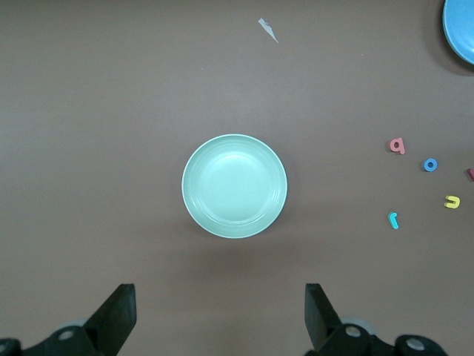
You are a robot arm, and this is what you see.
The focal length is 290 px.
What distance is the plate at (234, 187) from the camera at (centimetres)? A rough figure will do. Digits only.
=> 56
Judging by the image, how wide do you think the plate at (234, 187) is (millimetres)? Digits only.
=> 197
